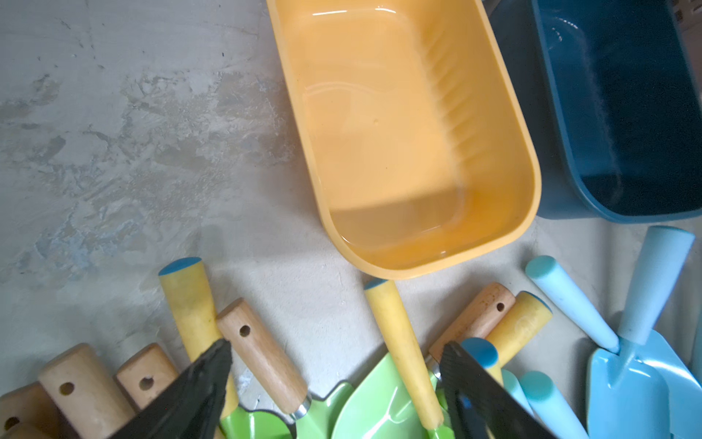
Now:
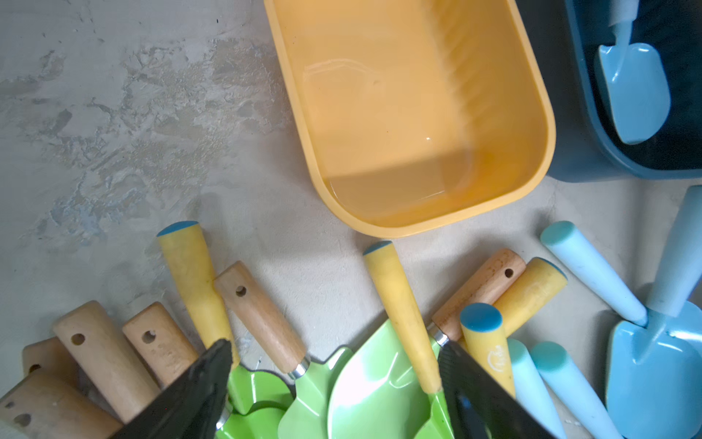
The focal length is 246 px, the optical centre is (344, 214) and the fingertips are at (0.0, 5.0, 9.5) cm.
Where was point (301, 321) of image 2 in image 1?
[302, 357]
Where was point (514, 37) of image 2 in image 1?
[503, 93]
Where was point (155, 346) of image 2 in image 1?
[152, 392]
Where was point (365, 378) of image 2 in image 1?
[365, 414]
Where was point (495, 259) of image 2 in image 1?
[487, 293]
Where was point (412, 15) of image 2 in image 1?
[409, 60]
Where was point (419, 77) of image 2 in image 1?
[414, 118]
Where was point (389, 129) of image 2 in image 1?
[387, 166]
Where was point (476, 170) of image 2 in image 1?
[468, 207]
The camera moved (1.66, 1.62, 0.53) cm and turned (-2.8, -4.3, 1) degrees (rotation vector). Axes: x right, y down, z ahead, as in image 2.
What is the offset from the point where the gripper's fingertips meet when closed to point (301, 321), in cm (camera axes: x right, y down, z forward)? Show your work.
In image 1: (302, 357)
Lens distortion: small
Without the rotation = (302, 357) rotated by (2.8, 4.3, -1) degrees = (324, 341)
Parallax in x = 324 − 301 = 23 px
Pixels from centre = 324 − 344 = -20 px
Depth = (focal length × move right − pixels from centre × move ahead) / parallax = (246 × 1.66 − (-20) × 0.53) / 23 = (408.36 − (-10.6)) / 23 = 418.96 / 23 = 18.2 cm
Right of the camera ≈ -3.1 cm
Down from the camera ≈ 7.4 cm
From the fingertips = (right, down, depth) − fingertips = (-3.1, 7.4, 18.2) − (0.0, 5.0, 9.5) = (-3.1, 2.4, 8.7) cm
Between the fingers? no
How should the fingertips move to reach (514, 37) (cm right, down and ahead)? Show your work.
In image 1: (503, 93)
Lens distortion: small
Without the rotation = (503, 93) rotated by (2.8, 4.3, -1) degrees = (533, 67)
Parallax in y = 67 − 37 = 30 px
Pixels from centre = 67 − 214 = -147 px
Depth = (focal length × move down − pixels from centre × move ahead) / parallax = (246 × 1.62 − (-147) × 0.53) / 30 = (398.52 − (-77.91)) / 30 = 476.43 / 30 = 15.9 cm
Right of the camera ≈ 11.1 cm
Down from the camera ≈ -10.7 cm
From the fingertips = (right, down, depth) − fingertips = (11.1, -10.7, 15.9) − (0.0, 5.0, 9.5) = (11.1, -15.7, 6.4) cm
Between the fingers? no
